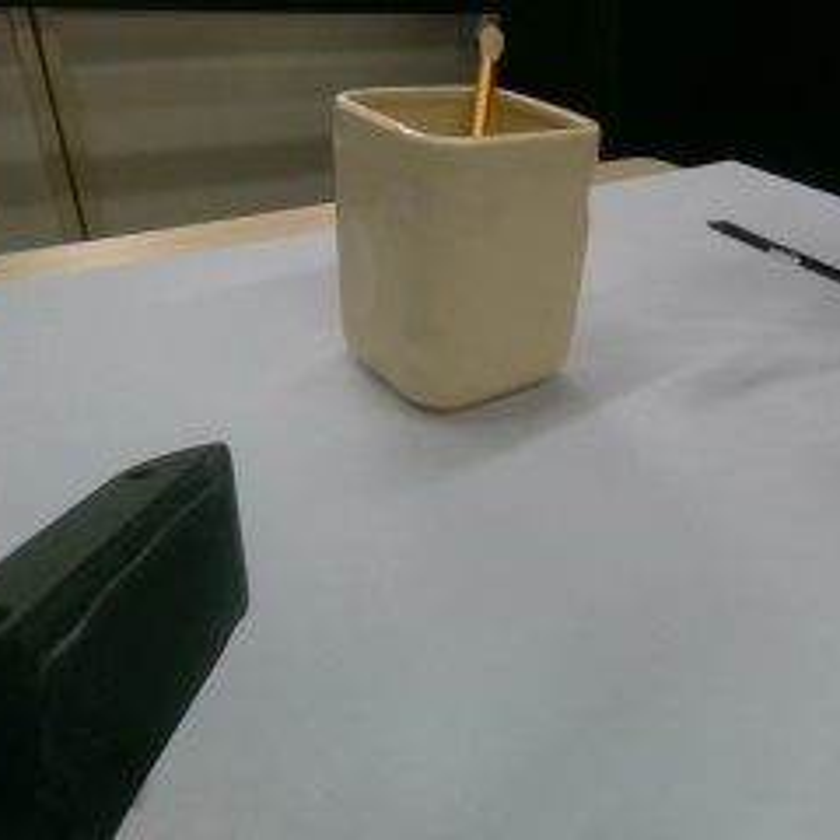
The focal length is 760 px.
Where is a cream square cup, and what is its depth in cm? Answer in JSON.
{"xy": [460, 208], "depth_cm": 25.6}
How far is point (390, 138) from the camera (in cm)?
25.5
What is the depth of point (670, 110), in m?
1.427
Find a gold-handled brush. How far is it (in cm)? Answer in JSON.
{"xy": [491, 40], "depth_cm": 32.0}
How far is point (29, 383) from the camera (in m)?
0.303
